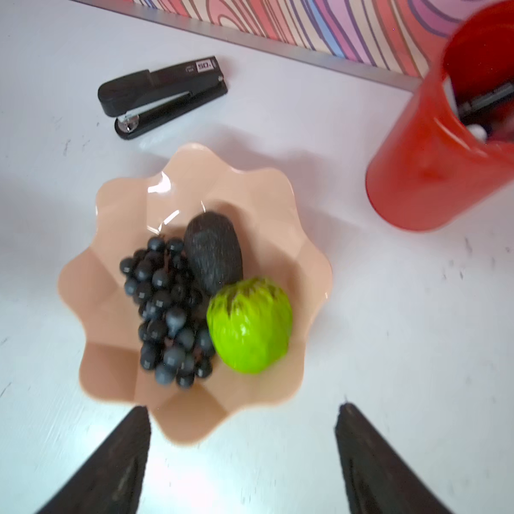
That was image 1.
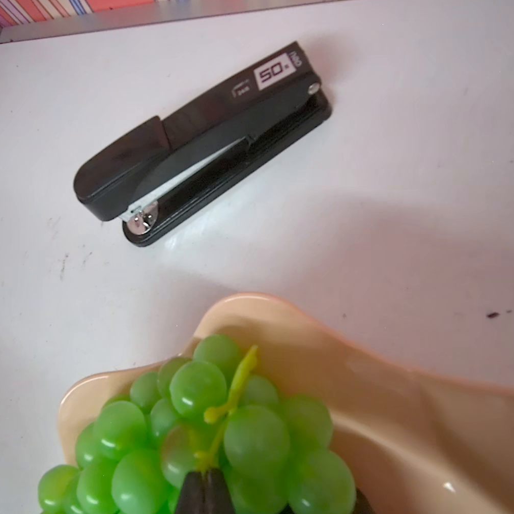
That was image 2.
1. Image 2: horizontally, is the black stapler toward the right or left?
left
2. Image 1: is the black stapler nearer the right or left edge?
left
